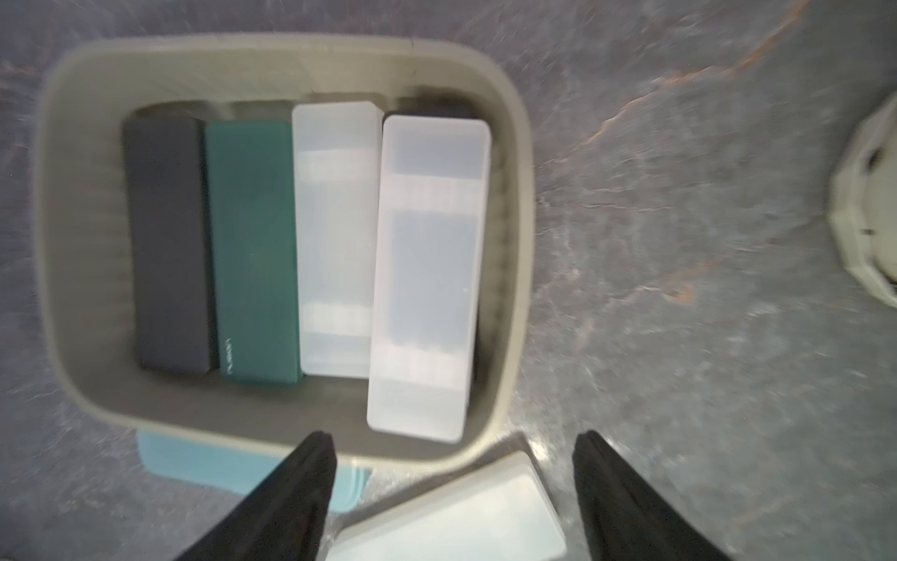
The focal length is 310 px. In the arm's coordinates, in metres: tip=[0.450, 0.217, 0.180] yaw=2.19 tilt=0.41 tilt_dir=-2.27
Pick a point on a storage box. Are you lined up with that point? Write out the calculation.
Storage box: at (210, 76)
Spot straight below the gripper: (470, 348)
Error right in the picture ≈ -0.179 m
Error up in the picture ≈ 0.167 m
Picture right, in the arm's axes = (cos(yaw), sin(yaw)) = (cos(2.19), sin(2.19)) = (-0.580, 0.814)
Picture up, in the arm's axes = (-sin(yaw), cos(yaw)) = (-0.814, -0.580)
Move = error right × picture right + error up × picture up = -0.179 × (-0.580, 0.814) + 0.167 × (-0.814, -0.580) = (-0.032, -0.243) m
Goal = tip + move = (0.450, 0.217) + (-0.032, -0.243) = (0.418, -0.026) m
Length of the move = √((-0.032)² + (-0.243)²) = 0.245 m
Lined up (within 0.02 m)? 0.245 ≥ 0.02, so no
